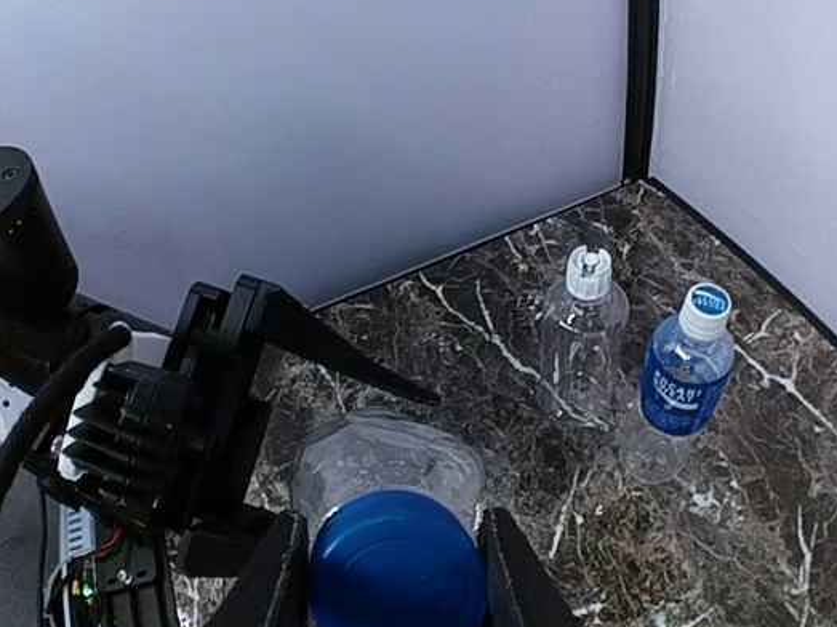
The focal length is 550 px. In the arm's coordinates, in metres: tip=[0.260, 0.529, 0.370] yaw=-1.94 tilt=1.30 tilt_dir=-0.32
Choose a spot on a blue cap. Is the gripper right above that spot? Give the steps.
Blue cap: pixel (399, 575)
Where the gripper would land: (394, 535)
Error right in the picture ~ 0.003 m
Error up in the picture ~ -0.012 m
Picture right, in the arm's axes = (cos(yaw), sin(yaw)) = (cos(-1.94), sin(-1.94)) = (-0.361, -0.933)
Picture up, in the arm's axes = (-sin(yaw), cos(yaw)) = (0.933, -0.361)
Move = error right * picture right + error up * picture up = 0.003 * (-0.361, -0.933) + (-0.012) * (0.933, -0.361) = (-0.012, 0.002) m
New position = tip + move = (0.260, 0.529) + (-0.012, 0.002) = (0.248, 0.531) m
Length of the move = sqrt((-0.012)**2 + 0.002**2) = 0.012 m
Lined up (within 0.02 m)? 0.012 < 0.02, so yes
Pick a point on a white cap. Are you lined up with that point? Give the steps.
White cap: pixel (704, 312)
Where the gripper would land: (394, 535)
Error right in the picture ~ 0.163 m
Error up in the picture ~ 0.161 m
Picture right, in the arm's axes = (cos(yaw), sin(yaw)) = (cos(-1.94), sin(-1.94)) = (-0.361, -0.933)
Picture up, in the arm's axes = (-sin(yaw), cos(yaw)) = (0.933, -0.361)
Move = error right * picture right + error up * picture up = 0.163 * (-0.361, -0.933) + 0.161 * (0.933, -0.361) = (0.091, -0.210) m
New position = tip + move = (0.260, 0.529) + (0.091, -0.210) = (0.351, 0.319) m
Length of the move = sqrt(0.091**2 + (-0.210)**2) = 0.229 m
Lined up (within 0.02 m)? 0.229 >= 0.02, so no
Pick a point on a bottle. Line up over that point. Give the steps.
Bottle: pixel (690, 355)
Where the gripper would land: (394, 535)
Error right in the picture ~ 0.159 m
Error up in the picture ~ 0.156 m
Picture right, in the arm's axes = (cos(yaw), sin(yaw)) = (cos(-1.94), sin(-1.94)) = (-0.361, -0.933)
Picture up, in the arm's axes = (-sin(yaw), cos(yaw)) = (0.933, -0.361)
Move = error right * picture right + error up * picture up = 0.159 * (-0.361, -0.933) + 0.156 * (0.933, -0.361) = (0.088, -0.205) m
New position = tip + move = (0.260, 0.529) + (0.088, -0.205) = (0.348, 0.324) m
Length of the move = sqrt(0.088**2 + (-0.205)**2) = 0.223 m
Lined up already (within 0.02 m)? 0.223 >= 0.02, so no
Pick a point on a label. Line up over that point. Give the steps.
Label: pixel (680, 407)
Where the gripper would land: (394, 535)
Error right in the picture ~ 0.158 m
Error up in the picture ~ 0.141 m
Picture right, in the arm's axes = (cos(yaw), sin(yaw)) = (cos(-1.94), sin(-1.94)) = (-0.361, -0.933)
Picture up, in the arm's axes = (-sin(yaw), cos(yaw)) = (0.933, -0.361)
Move = error right * picture right + error up * picture up = 0.158 * (-0.361, -0.933) + 0.141 * (0.933, -0.361) = (0.075, -0.198) m
New position = tip + move = (0.260, 0.529) + (0.075, -0.198) = (0.335, 0.331) m
Length of the move = sqrt(0.075**2 + (-0.198)**2) = 0.212 m
Lined up already (within 0.02 m)? 0.212 >= 0.02, so no
